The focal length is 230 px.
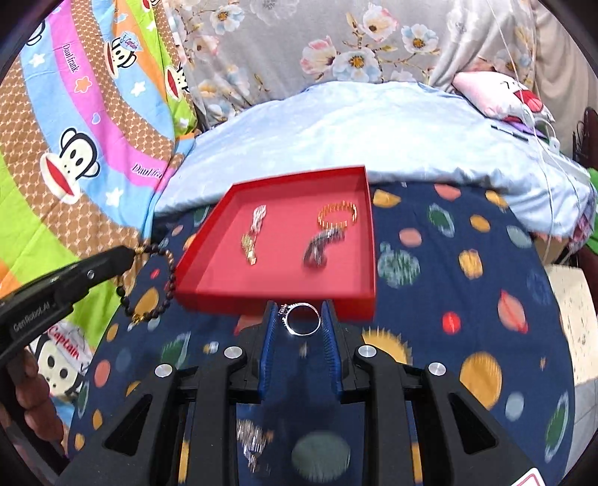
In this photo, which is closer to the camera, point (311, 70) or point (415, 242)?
point (415, 242)

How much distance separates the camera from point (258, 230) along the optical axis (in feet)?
1.159

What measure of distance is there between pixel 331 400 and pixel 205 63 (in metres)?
1.302

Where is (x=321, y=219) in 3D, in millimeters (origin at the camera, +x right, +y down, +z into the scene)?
(31, -47, 335)

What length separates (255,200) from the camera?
0.414m

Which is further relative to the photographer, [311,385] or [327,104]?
[327,104]

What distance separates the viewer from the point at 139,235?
1.403 ft

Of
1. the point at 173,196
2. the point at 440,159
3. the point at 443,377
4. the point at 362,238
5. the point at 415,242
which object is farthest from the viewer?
the point at 173,196

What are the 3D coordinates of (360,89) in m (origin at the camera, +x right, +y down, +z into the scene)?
(0.258, -0.698, 0.795)

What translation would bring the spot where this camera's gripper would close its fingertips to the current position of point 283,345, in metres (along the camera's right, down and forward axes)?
(-0.017, 0.057, 0.087)

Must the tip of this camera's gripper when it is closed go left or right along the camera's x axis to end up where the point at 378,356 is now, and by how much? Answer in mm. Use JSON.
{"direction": "right", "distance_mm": 27}

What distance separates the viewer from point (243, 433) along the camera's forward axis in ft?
0.520

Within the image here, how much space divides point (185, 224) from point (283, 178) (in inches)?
9.46

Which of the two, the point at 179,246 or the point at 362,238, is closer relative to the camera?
the point at 362,238

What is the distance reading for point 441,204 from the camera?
30.0 centimetres

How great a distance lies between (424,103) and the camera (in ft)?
2.114

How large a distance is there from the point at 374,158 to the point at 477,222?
0.699 feet

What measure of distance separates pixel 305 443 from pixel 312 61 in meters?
1.200

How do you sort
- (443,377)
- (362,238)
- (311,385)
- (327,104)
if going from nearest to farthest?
(443,377) < (311,385) < (362,238) < (327,104)

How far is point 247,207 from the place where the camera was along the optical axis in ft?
1.374

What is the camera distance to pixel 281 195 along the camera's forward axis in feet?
1.309

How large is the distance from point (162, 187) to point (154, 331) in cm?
41.8

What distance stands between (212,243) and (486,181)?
0.484 m

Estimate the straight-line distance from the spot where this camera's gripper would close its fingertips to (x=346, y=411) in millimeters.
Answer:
109

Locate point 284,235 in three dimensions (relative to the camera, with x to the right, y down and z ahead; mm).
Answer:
(-22, -24, 336)

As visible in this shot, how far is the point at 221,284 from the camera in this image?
298 mm

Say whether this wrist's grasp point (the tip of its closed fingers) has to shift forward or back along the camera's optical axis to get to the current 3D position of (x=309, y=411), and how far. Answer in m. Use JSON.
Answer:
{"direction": "forward", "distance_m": 0.037}
